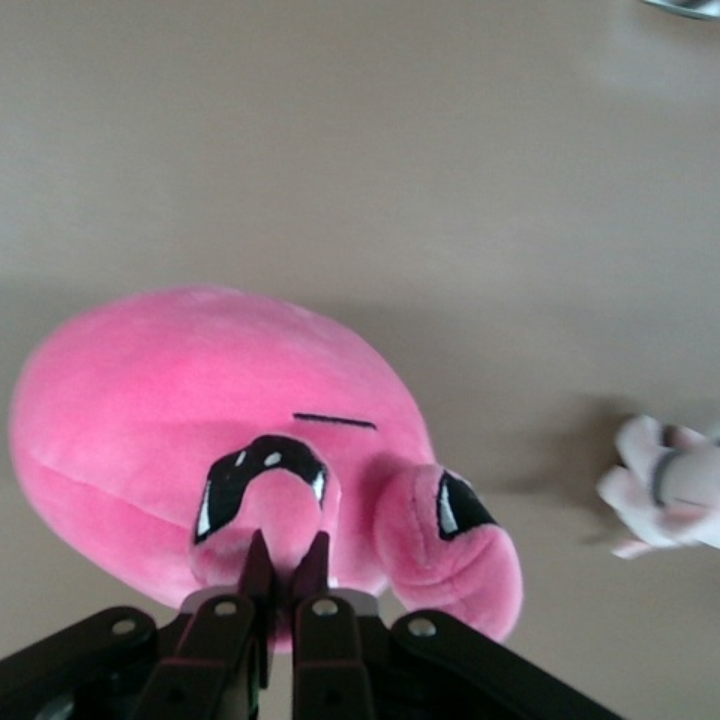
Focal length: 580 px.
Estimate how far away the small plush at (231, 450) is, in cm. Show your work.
Physical size: about 15.3 cm
Edge pixels: (11, 428), (453, 473)
Size in the image = sqrt((453 - 11)^2 + (473 - 428)^2) = 444 px
Distance = focal length * physical size / size in the image = 580 * 15.3 / 444 = 20.0 cm
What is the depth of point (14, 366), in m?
0.470
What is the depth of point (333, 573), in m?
0.184
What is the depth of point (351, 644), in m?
0.104
